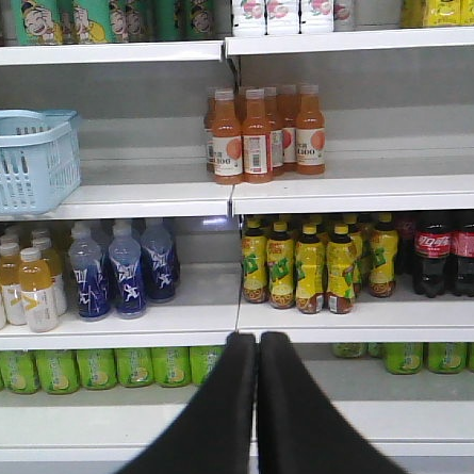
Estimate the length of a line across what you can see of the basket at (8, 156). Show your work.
True size: about 19.4 cm
Edge pixels: (8, 110), (10, 215)
Size in the image = sqrt((10 - 8)^2 + (215 - 110)^2) = 105 px
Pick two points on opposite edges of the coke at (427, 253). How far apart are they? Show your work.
True size: about 7.4 cm
Edge pixels: (414, 253), (448, 254)
Size in the image = sqrt((448 - 414)^2 + (254 - 253)^2) = 34 px
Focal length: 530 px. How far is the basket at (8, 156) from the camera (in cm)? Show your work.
Distance = focal length * true size / size in the image = 530 * 19.4 / 105 = 97.9 cm
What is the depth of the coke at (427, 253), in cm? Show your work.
Distance = focal length * true size / size in the image = 530 * 7.4 / 34 = 115.4 cm
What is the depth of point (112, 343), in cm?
116.4
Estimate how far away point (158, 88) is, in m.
1.319
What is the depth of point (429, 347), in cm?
136.3
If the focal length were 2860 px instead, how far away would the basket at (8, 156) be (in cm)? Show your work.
Distance = focal length * true size / size in the image = 2860 * 19.4 / 105 = 528.4 cm
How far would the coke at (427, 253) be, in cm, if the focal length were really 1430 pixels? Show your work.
Distance = focal length * true size / size in the image = 1430 * 7.4 / 34 = 311.2 cm
